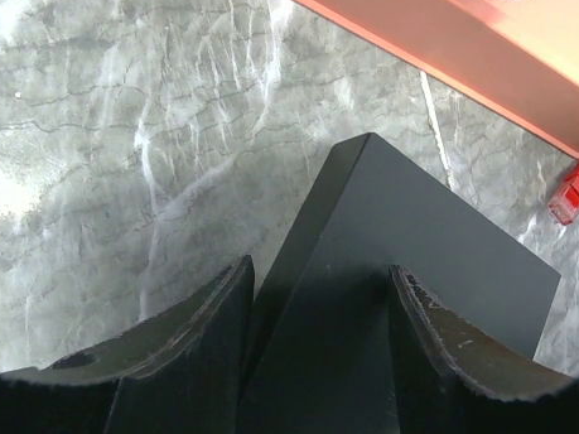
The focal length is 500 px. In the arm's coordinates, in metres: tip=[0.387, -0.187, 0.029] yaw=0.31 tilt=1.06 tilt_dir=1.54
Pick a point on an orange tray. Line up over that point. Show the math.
Orange tray: pixel (445, 38)
Spot straight below the gripper: (323, 276)
Error right in the picture ≈ 0.044 m
Error up in the picture ≈ 0.081 m
Picture right, in the arm's axes = (cos(yaw), sin(yaw)) = (cos(0.31), sin(0.31)) = (0.952, 0.305)
Picture up, in the arm's axes = (-sin(yaw), cos(yaw)) = (-0.305, 0.952)
Move = error right × picture right + error up × picture up = 0.044 × (0.952, 0.305) + 0.081 × (-0.305, 0.952) = (0.017, 0.091) m
New position = tip + move = (0.387, -0.187) + (0.017, 0.091) = (0.404, -0.096) m
Length of the move = √(0.017² + 0.091²) = 0.093 m
Lined up before the move (within 0.02 m)? 0.093 ≥ 0.02, so no
